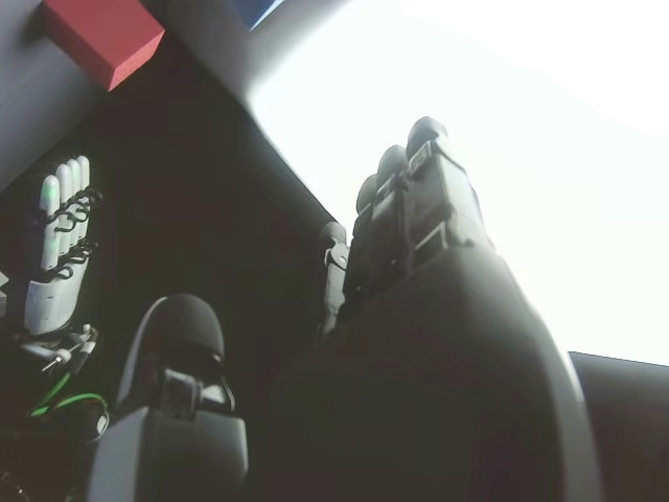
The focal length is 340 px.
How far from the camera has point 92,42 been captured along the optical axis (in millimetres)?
274

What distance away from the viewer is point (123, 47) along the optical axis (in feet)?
0.947
